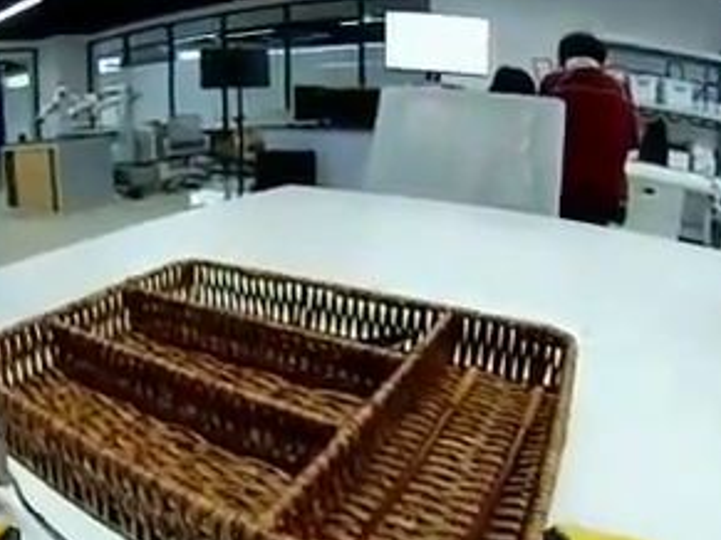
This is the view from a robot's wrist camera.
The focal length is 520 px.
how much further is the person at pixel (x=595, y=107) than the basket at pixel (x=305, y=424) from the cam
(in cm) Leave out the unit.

184.6

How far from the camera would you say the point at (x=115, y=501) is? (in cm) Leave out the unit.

20.9

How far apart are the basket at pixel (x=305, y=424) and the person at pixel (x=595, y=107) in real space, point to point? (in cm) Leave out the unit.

228.9

